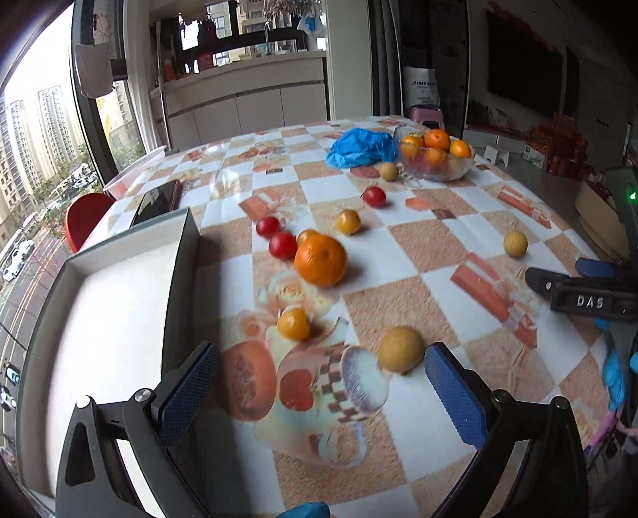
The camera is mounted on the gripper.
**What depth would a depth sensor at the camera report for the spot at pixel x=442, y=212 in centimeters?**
24.5cm

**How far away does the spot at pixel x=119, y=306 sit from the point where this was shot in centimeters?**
17.4cm

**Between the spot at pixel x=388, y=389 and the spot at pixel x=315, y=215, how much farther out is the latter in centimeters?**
12.5cm

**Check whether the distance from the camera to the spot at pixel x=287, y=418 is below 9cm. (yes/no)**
no

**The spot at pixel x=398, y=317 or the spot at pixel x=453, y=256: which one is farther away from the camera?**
the spot at pixel x=453, y=256

